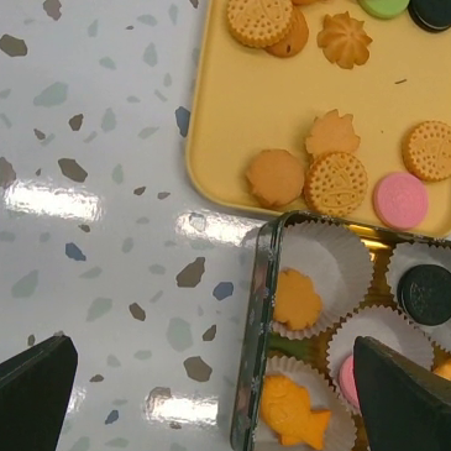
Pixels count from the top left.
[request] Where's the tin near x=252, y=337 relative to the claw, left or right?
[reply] Right
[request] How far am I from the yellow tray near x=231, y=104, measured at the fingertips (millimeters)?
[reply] 245 mm
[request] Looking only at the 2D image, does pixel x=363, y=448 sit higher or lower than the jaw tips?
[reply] Lower
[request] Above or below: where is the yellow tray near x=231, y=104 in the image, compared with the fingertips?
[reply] Above
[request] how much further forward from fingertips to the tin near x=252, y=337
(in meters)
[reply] 0.096 m
